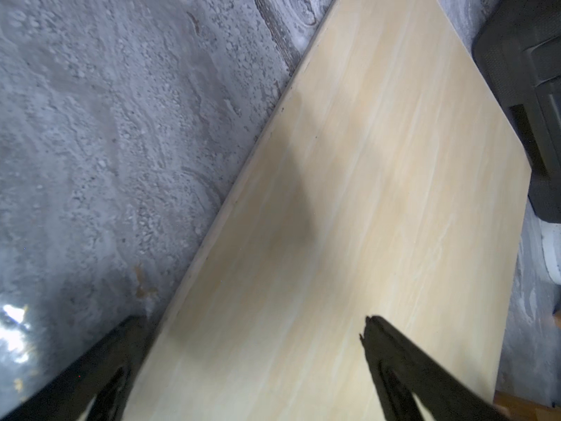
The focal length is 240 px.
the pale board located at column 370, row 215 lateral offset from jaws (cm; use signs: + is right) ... +7.2
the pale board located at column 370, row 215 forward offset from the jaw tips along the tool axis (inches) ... 2.5
